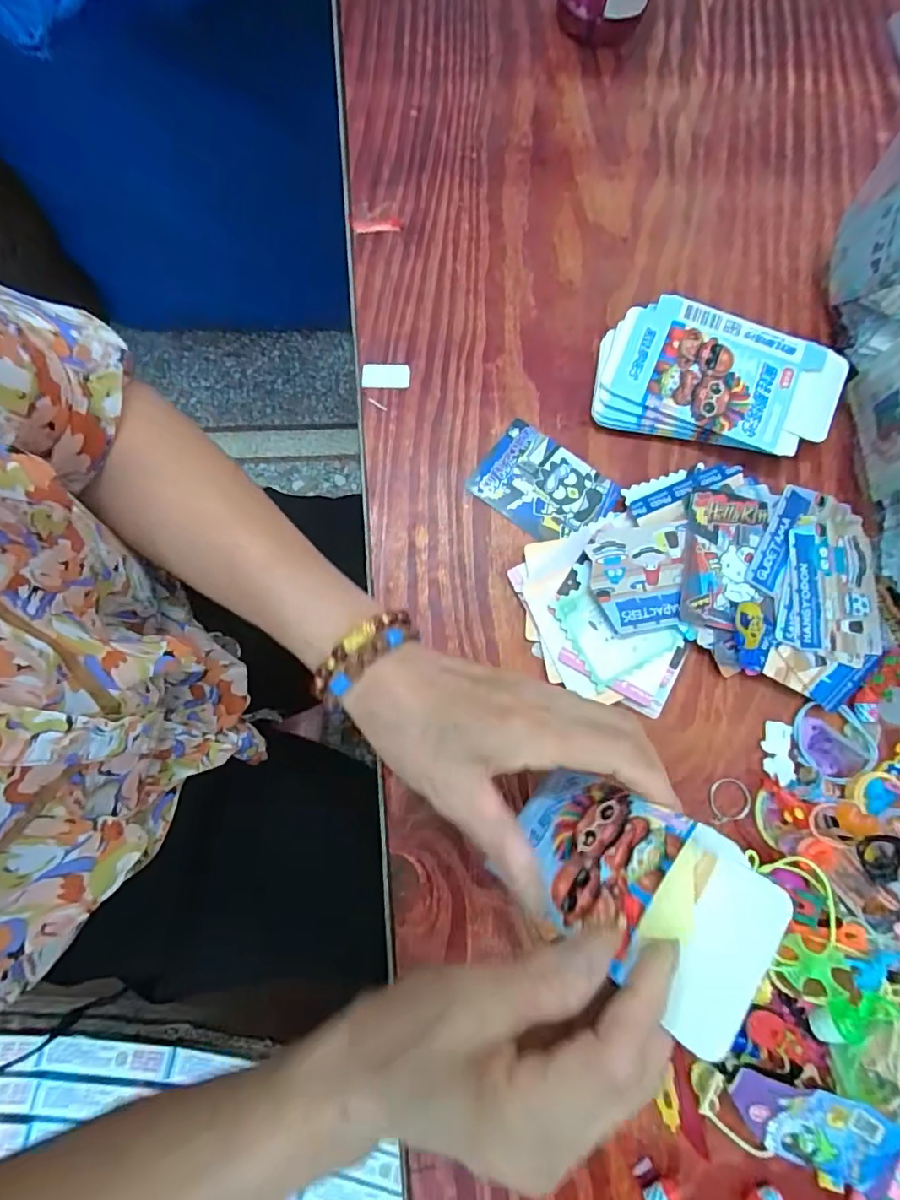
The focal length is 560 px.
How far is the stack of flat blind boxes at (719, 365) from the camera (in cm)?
37.5
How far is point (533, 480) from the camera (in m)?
0.37
